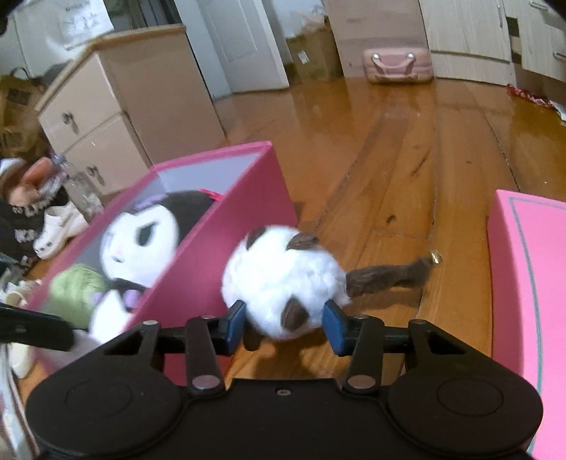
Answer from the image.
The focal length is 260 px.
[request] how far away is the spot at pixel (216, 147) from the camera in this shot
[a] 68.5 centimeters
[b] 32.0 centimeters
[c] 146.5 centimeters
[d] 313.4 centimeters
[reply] [a]
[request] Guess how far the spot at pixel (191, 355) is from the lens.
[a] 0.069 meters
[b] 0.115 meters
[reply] [a]
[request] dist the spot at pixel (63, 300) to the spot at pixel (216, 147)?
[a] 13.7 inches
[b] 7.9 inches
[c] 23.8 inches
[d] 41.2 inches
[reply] [c]
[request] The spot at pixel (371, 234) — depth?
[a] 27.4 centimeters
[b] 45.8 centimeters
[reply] [a]
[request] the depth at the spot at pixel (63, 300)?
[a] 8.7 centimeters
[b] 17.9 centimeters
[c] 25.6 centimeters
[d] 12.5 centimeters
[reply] [b]
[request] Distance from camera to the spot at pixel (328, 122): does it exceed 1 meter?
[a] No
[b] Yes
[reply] [a]
